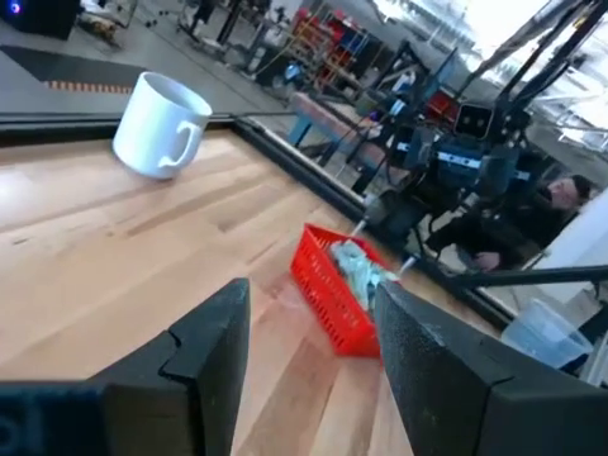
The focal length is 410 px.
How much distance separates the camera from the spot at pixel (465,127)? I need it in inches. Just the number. 22.7
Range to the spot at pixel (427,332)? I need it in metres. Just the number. 0.080
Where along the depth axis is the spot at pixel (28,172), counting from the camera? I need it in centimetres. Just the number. 34.0
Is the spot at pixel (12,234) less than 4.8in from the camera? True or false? False.
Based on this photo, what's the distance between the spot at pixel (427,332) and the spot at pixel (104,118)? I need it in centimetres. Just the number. 47.5
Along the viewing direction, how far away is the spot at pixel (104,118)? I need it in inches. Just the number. 17.9
